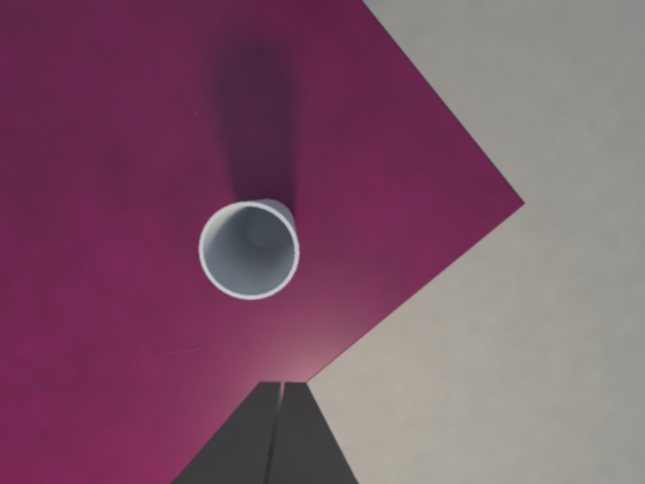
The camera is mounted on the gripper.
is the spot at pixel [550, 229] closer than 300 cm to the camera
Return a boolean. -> True
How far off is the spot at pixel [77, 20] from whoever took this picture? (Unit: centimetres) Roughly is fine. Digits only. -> 40
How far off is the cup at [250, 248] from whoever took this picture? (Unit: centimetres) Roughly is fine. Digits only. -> 43
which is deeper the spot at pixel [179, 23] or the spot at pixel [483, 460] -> spot at pixel [483, 460]
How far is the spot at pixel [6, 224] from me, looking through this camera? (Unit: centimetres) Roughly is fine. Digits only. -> 44
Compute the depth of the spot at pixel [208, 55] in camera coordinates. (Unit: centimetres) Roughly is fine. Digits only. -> 41
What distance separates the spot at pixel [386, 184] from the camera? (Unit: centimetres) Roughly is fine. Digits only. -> 43
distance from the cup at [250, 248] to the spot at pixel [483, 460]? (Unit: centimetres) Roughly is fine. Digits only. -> 111
